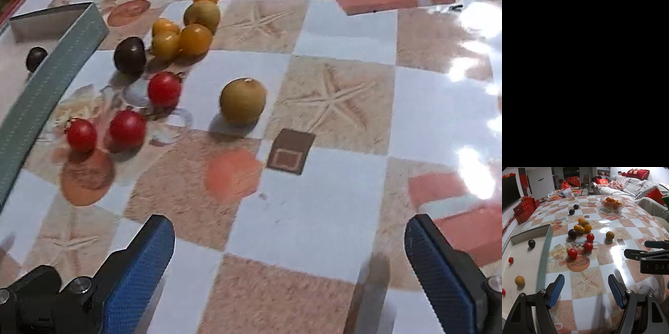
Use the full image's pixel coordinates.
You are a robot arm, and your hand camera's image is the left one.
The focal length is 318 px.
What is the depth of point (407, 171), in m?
0.147
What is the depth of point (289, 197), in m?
0.150
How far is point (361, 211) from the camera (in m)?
0.141
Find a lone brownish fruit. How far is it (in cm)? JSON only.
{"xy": [243, 102], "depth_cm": 16.0}
